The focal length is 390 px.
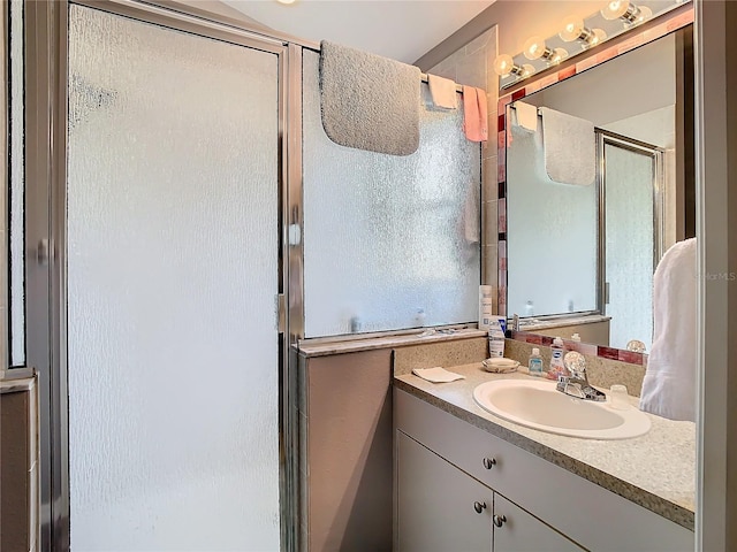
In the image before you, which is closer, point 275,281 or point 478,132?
point 275,281

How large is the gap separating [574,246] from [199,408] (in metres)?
1.47

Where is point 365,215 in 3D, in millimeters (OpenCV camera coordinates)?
(-11, -237, 1542)

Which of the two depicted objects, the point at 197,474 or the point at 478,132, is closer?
the point at 197,474

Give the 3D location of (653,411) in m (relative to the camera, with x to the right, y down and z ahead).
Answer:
(0.54, 0.26, 0.75)

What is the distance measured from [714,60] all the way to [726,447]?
438 millimetres

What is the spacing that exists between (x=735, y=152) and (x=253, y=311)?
1.26 m

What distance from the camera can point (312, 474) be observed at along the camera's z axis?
4.50 feet

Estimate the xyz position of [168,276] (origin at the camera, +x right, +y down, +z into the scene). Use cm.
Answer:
(-63, 0, 124)

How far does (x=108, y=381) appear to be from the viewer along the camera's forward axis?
1171 mm

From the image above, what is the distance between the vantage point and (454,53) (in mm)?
2012

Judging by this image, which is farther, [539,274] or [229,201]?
[539,274]

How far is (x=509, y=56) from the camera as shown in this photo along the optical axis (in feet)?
5.44

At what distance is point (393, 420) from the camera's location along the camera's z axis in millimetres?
1509

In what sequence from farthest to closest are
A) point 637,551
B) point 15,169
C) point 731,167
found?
point 15,169, point 637,551, point 731,167

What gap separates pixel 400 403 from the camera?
1464 mm

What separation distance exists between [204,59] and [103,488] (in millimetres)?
1370

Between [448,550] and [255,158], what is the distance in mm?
1424

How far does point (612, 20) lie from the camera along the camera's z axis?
1325 millimetres

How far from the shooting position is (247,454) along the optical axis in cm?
137

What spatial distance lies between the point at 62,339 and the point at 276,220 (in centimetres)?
71

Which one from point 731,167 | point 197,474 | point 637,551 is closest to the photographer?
point 731,167

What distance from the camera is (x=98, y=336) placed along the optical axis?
3.78 ft
